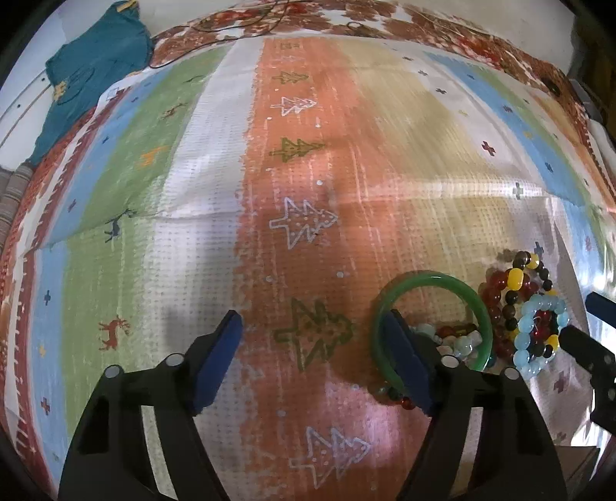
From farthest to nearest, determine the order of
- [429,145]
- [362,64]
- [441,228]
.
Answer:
1. [362,64]
2. [429,145]
3. [441,228]

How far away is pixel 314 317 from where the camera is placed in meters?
0.122

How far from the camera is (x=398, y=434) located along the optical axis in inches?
3.68

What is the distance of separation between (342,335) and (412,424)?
0.220ft

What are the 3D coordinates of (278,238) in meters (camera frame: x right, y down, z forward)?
(-0.020, -0.009, 0.140)

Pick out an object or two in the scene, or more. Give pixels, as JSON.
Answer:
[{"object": "teal garment", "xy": [92, 65]}, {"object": "light blue bead bracelet", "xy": [539, 331]}, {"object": "green bangle", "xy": [477, 305]}]

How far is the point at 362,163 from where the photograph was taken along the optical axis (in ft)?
0.531

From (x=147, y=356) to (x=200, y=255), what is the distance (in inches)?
2.85

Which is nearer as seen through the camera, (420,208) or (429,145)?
(420,208)

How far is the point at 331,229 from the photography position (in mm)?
143

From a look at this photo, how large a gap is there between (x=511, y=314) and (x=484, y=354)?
0.036 metres

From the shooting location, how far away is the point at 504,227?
0.138 meters

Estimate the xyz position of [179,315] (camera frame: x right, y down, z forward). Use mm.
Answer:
(-76, 35, 118)

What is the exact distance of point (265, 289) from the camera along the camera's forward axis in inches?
5.03

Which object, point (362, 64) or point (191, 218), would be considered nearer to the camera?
point (191, 218)

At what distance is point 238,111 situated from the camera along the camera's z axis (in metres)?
0.192

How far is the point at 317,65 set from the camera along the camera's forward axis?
0.237 m

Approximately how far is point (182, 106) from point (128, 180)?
0.114m
